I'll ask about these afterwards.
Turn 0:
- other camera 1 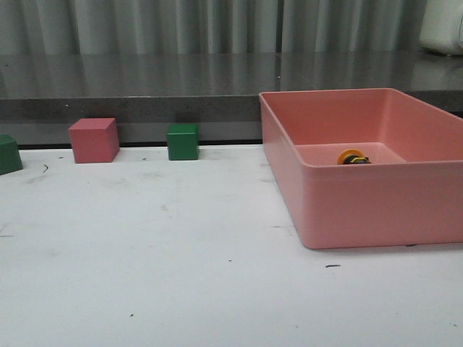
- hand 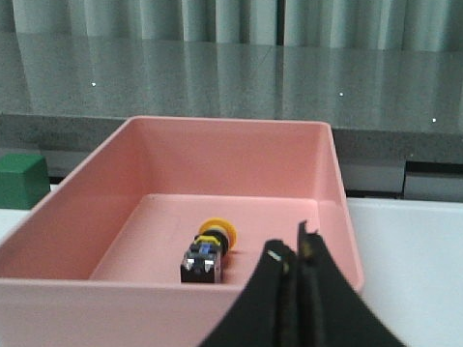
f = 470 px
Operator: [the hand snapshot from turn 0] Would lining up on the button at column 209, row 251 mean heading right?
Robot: no
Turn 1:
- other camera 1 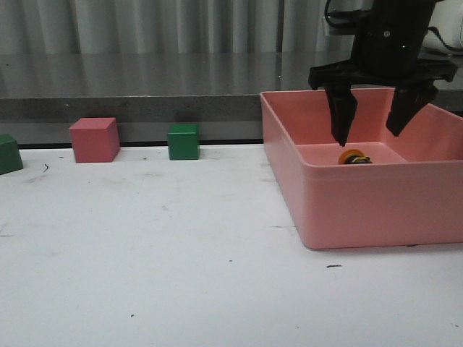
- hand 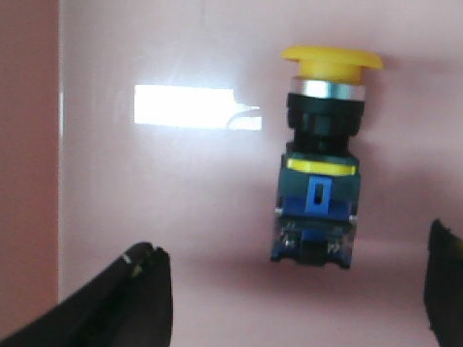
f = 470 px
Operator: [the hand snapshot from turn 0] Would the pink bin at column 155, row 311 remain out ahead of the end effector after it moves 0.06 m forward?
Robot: yes
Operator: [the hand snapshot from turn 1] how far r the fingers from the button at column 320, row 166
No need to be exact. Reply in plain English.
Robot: The fingertips are 0.05 m from the button at column 320, row 166.
